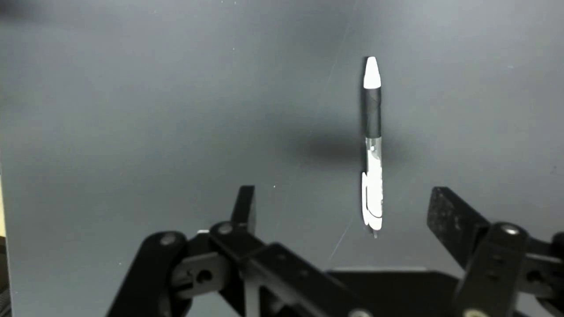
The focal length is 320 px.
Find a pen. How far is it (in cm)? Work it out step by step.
Pixel: (372, 195)
Endpoints: (372, 57), (372, 229)
Size in the image = 229 - 57 = 172 px
Physical size ~ 13.3 cm
Depth = focal length * physical size / size in the image = 320 * 13.3 / 172 = 24.7 cm
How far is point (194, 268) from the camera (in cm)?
11.1
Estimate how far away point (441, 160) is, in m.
0.24
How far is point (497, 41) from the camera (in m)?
0.20
